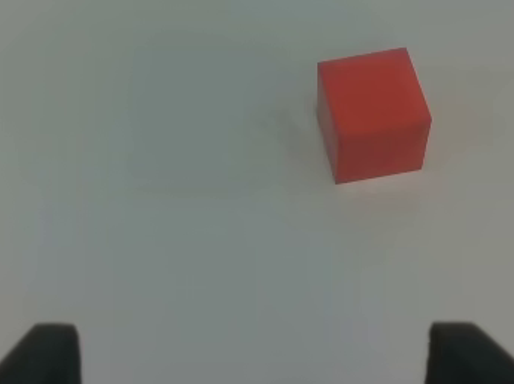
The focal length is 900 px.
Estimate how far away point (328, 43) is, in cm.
43.9
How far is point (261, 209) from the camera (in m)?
0.386
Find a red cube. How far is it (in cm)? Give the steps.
Position in the image: (373, 113)
Opposite edges: (363, 55), (384, 175)
Apparent size = √((384 - 363)² + (175 - 55)²) = 122 px
Actual size ≈ 5.2 cm
Depth = focal length × actual size / apparent size = 900 × 5.2 / 122 = 38.4 cm
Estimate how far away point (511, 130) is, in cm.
40.5
